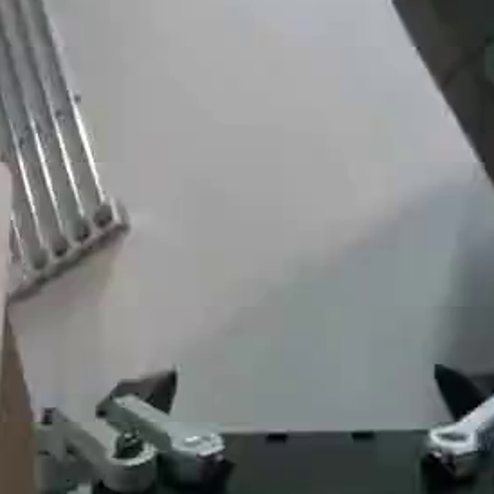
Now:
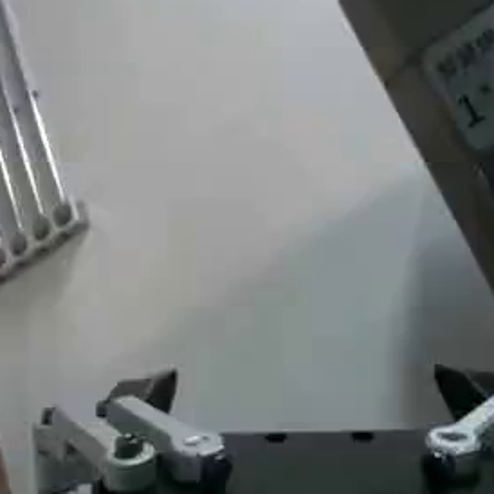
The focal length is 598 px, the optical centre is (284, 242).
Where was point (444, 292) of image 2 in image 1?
[487, 294]
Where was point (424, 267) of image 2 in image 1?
[467, 269]
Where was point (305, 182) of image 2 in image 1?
[345, 183]
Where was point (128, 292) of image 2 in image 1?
[168, 293]
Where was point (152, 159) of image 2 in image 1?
[191, 161]
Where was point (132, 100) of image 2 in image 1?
[171, 102]
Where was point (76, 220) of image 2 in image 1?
[116, 222]
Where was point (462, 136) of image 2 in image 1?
out of view
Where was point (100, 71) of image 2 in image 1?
[139, 74]
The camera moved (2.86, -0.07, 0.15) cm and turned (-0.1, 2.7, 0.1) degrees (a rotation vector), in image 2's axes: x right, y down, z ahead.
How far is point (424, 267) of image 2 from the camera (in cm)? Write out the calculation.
Match in image 1: (467, 269)
Lens distortion: small
With the camera's turn undone = (467, 269) rotated by (0.1, -2.7, -0.1) degrees = (437, 267)
Disparity in x = 437 - 424 = 13 px
Pixels from centre = 437 - 284 = 153 px
Depth = (focal length * move right - pixels from centre * move ahead) / disparity = (598 * 2.86 - 153 * 0.15) / 13 = (1710.28 - 22.95) / 13 = 1687.33 / 13 = 129.8 cm
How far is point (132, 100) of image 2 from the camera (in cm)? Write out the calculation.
Match in image 1: (171, 102)
Lens distortion: small
With the camera's turn undone = (171, 102) rotated by (0.1, -2.7, -0.1) degrees = (141, 100)
Disparity in x = 141 - 132 = 9 px, too small to triangulate
Depth: about 171.7 cm
